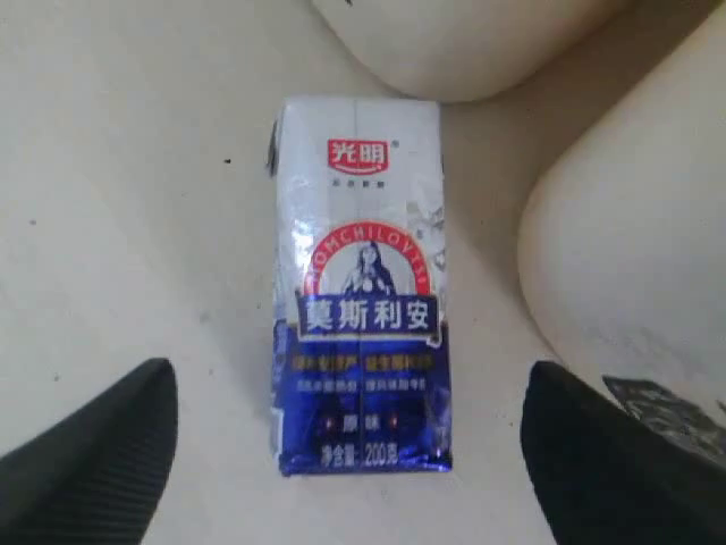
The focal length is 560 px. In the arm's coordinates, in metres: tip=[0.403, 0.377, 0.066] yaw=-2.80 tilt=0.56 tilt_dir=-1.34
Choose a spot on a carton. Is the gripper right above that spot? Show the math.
Carton: pixel (361, 295)
Where the gripper would land: (351, 392)
Gap right in the picture: about 0.002 m
Gap up in the picture: about 0.025 m
Picture right, in the arm's axes = (cos(yaw), sin(yaw)) = (cos(-2.80), sin(-2.80)) = (-0.942, -0.335)
Picture up, in the arm's axes = (-sin(yaw), cos(yaw)) = (0.335, -0.942)
Move = gap right * picture right + gap up * picture up = 0.002 * (-0.942, -0.335) + 0.025 * (0.335, -0.942) = (0.006, -0.024) m
Goal = tip + move = (0.403, 0.377) + (0.006, -0.024) = (0.409, 0.353) m
Length of the move = sqrt(0.006^2 + (-0.024)^2) = 0.025 m
Lined up (within 0.02 m)? 0.025 >= 0.02, so no
